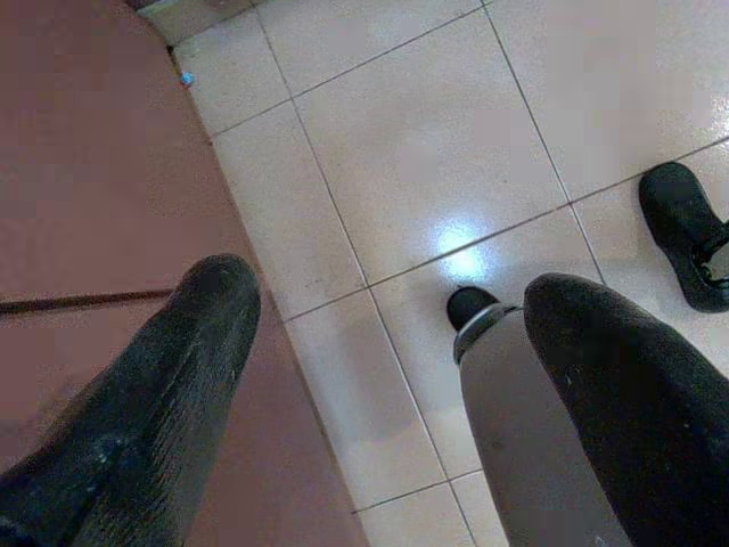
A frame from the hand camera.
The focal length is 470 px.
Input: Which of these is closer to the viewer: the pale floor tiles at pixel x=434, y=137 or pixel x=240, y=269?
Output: pixel x=240, y=269
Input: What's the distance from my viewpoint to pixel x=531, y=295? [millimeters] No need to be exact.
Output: 105
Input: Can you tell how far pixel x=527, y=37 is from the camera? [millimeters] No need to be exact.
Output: 610
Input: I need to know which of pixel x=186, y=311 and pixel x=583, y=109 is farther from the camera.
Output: pixel x=583, y=109
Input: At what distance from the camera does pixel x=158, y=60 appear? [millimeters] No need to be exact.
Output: 598
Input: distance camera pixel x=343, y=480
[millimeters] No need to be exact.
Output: 663
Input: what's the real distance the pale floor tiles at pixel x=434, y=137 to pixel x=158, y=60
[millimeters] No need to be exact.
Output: 381
